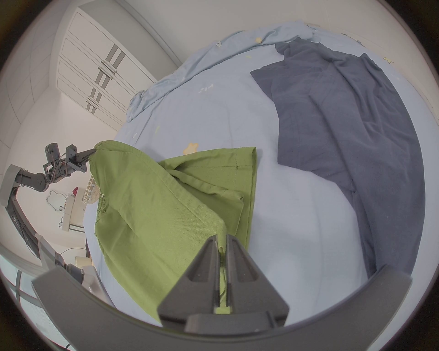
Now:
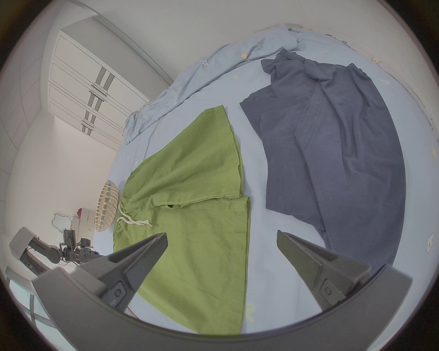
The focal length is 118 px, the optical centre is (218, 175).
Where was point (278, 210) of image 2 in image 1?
[294, 164]
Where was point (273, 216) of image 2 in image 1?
[286, 172]
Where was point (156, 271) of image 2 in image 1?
[133, 244]
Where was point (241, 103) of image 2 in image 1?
[251, 72]
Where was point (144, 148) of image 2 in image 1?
[145, 121]
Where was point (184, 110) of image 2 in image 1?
[191, 84]
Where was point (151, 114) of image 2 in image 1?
[158, 90]
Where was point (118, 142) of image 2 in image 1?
[121, 123]
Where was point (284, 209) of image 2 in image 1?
[302, 162]
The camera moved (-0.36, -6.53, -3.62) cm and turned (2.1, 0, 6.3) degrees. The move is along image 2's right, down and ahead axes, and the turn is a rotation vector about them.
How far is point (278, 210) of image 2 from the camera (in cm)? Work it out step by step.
Same point in image 1: (294, 164)
Lens distortion: too large to triangulate
Depth by eye ~ 15.1 cm
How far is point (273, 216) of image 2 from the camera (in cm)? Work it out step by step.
Same point in image 1: (286, 172)
Lens distortion: too large to triangulate
Depth by eye ~ 15.6 cm
